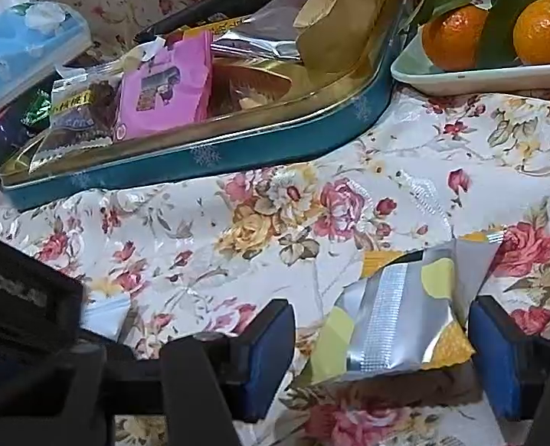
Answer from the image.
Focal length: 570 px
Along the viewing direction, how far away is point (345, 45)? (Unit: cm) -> I'd say 29.1cm.
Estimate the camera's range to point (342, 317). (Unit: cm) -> About 14.5cm.
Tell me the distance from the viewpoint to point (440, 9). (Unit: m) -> Looks like 0.267m.
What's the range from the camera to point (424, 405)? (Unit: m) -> About 0.146m.
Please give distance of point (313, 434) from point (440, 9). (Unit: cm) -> Straight line: 21.5cm.
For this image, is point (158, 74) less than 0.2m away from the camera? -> No
